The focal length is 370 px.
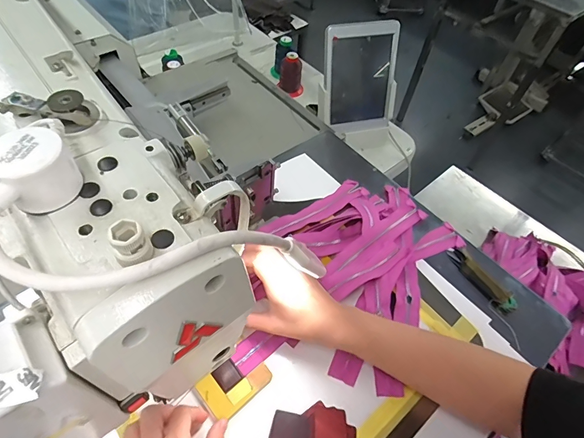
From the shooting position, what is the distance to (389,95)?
76.2 centimetres

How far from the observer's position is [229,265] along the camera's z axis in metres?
0.221

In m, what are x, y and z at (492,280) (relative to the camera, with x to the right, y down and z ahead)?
(0.270, 0.082, 0.511)

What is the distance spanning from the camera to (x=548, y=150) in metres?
1.904

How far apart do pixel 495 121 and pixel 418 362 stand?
2018 mm

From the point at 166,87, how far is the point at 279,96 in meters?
0.211

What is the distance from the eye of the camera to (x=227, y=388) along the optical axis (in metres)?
0.407

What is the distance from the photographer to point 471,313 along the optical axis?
0.488 metres

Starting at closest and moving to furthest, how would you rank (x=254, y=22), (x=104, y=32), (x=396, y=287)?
1. (x=396, y=287)
2. (x=104, y=32)
3. (x=254, y=22)

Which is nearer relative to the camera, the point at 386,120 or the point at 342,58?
the point at 342,58

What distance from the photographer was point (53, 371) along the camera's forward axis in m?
0.186

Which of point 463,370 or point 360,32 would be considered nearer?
point 463,370

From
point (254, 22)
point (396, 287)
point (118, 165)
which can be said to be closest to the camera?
point (118, 165)

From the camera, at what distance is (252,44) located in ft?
3.359

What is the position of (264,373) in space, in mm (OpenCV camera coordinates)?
(-31, 171, 420)

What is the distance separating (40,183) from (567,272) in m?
1.021

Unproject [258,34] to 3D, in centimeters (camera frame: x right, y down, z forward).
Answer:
(-9.3, -51.8, 103.0)

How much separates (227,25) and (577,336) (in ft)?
3.510

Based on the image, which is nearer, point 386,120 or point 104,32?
point 104,32

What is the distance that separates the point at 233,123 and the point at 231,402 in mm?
467

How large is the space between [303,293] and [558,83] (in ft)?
7.983

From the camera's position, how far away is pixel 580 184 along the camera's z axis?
1942 millimetres

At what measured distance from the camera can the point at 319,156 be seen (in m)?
0.655
